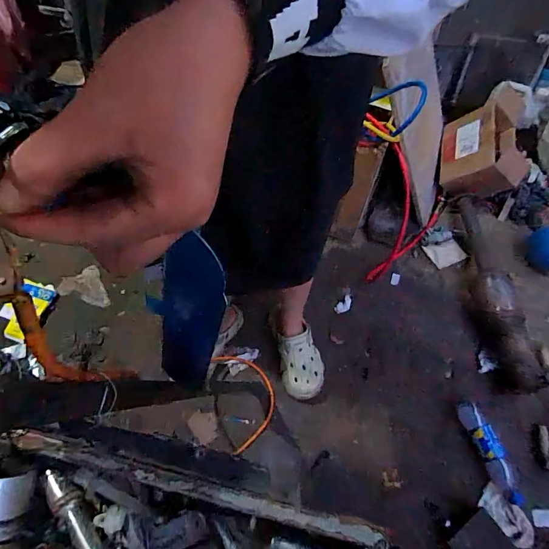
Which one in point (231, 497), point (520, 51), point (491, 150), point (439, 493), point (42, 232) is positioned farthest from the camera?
point (520, 51)

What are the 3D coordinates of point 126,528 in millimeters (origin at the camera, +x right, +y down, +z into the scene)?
(-107, 184, 277)

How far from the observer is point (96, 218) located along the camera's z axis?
161mm

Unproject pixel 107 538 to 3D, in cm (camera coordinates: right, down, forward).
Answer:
(-12.1, 19.1, 27.6)

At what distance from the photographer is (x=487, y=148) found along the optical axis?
4.090 feet

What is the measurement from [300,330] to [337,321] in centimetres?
17.4

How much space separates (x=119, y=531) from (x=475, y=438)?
0.938 metres

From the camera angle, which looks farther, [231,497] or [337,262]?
[337,262]

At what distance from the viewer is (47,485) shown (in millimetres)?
281

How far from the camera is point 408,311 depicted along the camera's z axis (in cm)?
118.8

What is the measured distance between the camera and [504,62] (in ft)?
4.675

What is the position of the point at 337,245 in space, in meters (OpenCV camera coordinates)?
(0.199, -0.091, 1.204)

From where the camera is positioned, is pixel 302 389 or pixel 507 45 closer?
pixel 302 389

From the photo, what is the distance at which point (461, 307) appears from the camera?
3.850 ft

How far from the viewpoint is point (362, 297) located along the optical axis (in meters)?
1.193

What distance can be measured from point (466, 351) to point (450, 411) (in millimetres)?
182

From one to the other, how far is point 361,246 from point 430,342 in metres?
0.361

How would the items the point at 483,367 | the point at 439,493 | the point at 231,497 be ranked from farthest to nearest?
the point at 483,367
the point at 439,493
the point at 231,497

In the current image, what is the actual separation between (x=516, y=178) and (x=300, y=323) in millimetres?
941

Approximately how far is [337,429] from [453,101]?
4.269 feet

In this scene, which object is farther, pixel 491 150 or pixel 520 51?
pixel 520 51

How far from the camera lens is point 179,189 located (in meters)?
0.158

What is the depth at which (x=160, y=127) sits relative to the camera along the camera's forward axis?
0.493ft
